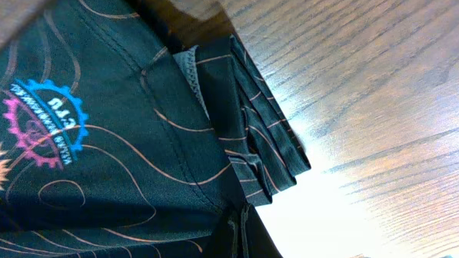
the fabric seen at (119,188) offset from the gripper tips along pointing direction = 0.059 m
the fabric seen at (119,188) sideways correction = 0.077 m left
